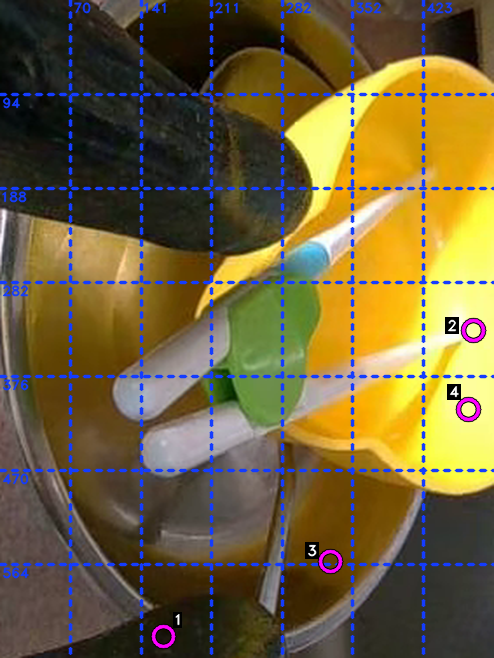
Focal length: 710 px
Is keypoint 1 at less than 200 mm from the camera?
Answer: yes
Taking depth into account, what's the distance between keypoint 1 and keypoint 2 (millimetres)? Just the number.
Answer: 167
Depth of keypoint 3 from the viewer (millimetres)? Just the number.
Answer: 200
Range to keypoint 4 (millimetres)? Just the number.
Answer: 214
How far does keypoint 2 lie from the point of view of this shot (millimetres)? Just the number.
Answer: 227
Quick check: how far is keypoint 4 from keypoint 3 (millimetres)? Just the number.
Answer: 63
